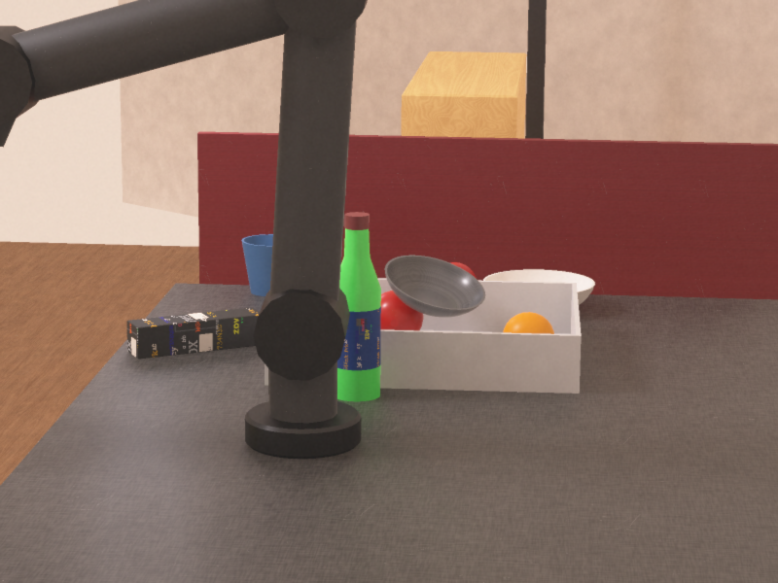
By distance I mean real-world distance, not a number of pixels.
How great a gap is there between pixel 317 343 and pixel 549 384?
41.1cm

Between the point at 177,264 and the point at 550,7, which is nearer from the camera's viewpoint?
the point at 550,7

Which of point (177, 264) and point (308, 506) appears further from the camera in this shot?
point (177, 264)

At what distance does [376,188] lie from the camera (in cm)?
331.7

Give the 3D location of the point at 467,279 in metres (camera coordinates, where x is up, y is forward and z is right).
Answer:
(0.017, 2.750, 0.108)

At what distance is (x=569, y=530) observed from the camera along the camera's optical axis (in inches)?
80.12

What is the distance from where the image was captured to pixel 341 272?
2.462 meters

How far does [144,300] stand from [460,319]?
3.932m

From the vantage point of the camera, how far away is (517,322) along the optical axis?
103.23 inches

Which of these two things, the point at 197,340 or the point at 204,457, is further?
the point at 197,340

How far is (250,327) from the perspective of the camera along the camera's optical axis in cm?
273.2

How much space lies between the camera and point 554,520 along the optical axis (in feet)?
6.769

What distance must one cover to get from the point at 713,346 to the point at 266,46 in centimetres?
505.7

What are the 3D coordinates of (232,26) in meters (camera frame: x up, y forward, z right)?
(0.289, 2.177, -0.170)

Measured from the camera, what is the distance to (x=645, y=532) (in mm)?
2028

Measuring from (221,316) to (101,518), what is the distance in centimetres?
69.7

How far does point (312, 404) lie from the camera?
2269 mm
